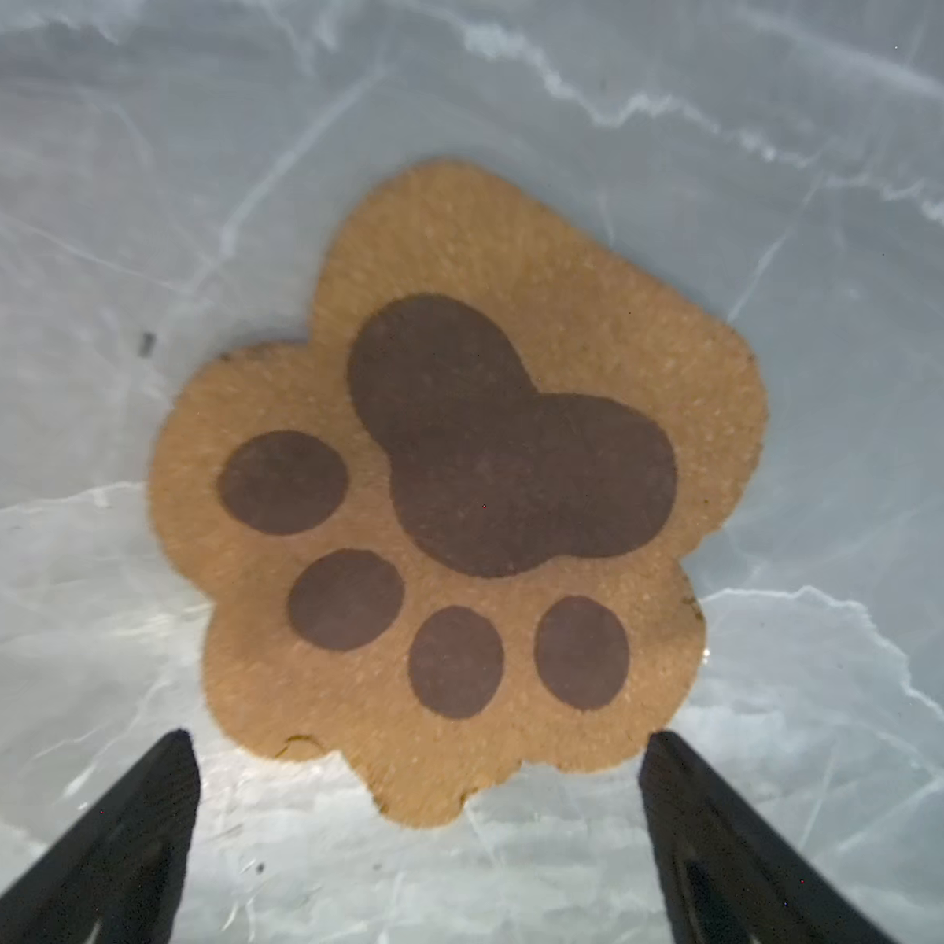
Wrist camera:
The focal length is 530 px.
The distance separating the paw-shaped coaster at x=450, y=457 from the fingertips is 2.0 in.
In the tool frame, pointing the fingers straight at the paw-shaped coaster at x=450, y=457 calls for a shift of 0.2 in right and 1.6 in up.
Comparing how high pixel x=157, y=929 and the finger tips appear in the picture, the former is lower.
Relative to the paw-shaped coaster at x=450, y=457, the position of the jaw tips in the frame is lower.
